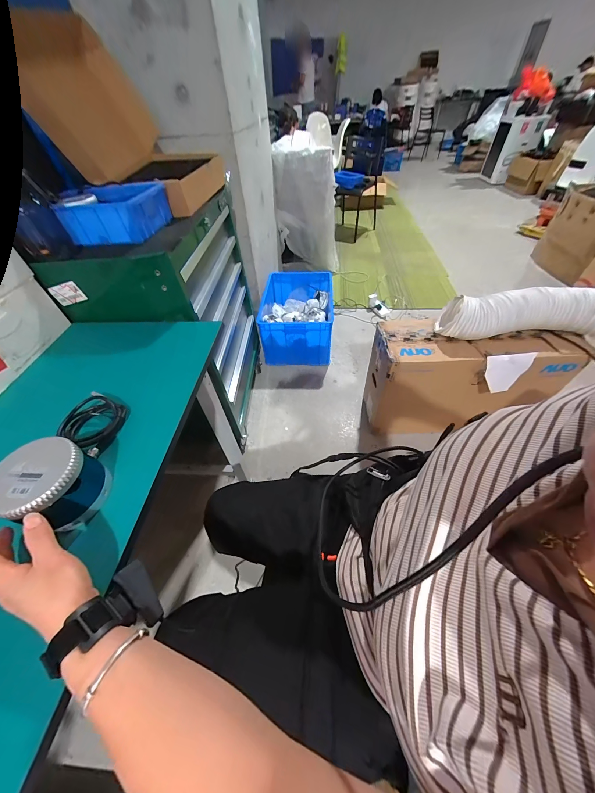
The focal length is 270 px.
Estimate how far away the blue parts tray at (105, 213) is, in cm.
66.3
